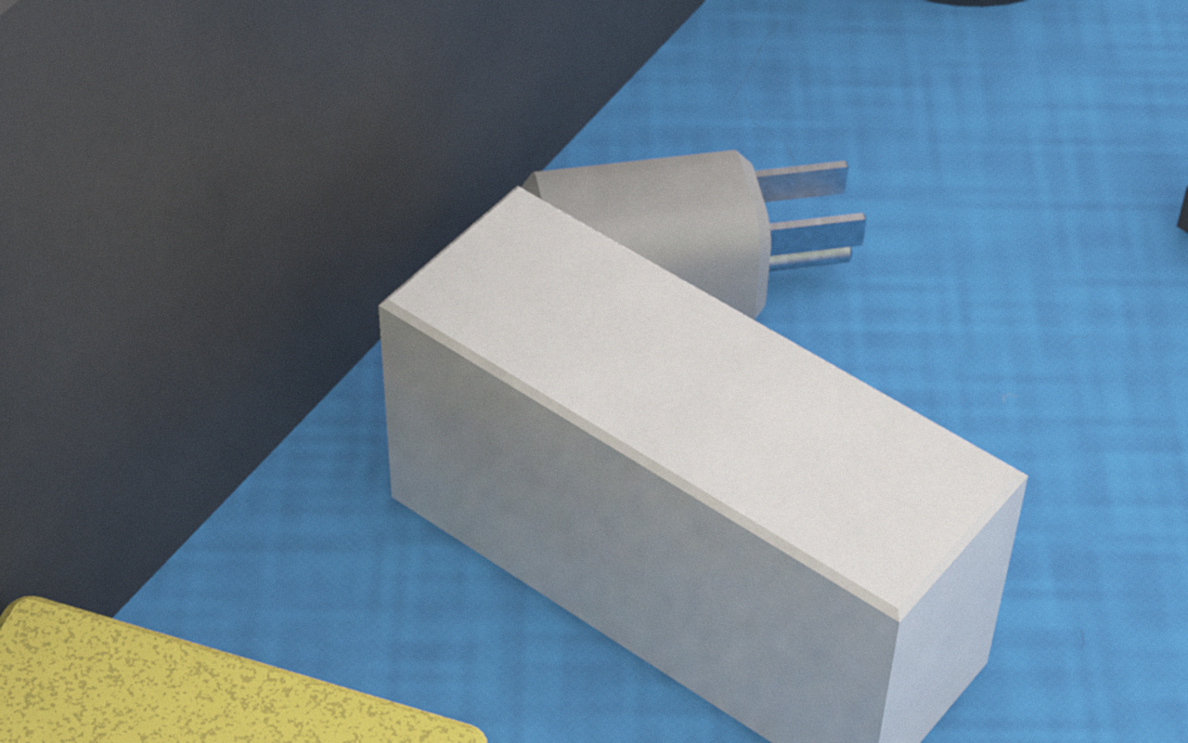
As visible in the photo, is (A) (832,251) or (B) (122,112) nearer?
(B) (122,112)

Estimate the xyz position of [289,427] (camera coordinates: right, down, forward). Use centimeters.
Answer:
(-5.0, 0.9, 42.6)

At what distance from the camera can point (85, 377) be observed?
14.38 inches

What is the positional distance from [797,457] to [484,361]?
0.157 feet

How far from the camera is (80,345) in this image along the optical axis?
36.0 cm

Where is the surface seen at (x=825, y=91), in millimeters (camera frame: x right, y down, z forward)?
(43, -52, 485)

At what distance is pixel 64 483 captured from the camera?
37.2 cm

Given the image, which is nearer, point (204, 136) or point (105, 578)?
point (204, 136)

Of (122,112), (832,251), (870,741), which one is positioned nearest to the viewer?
(122,112)

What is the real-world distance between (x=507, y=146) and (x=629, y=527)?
10.0 cm

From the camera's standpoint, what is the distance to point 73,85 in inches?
13.10

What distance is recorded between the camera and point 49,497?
1.216ft

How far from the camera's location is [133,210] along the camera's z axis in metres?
0.357

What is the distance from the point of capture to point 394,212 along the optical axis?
426 mm

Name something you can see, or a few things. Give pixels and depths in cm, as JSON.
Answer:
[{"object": "block", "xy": [694, 481], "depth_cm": 36.1}]

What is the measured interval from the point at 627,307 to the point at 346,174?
5.4 cm

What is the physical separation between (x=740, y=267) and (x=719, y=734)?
0.268 feet

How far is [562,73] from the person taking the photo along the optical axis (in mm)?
459
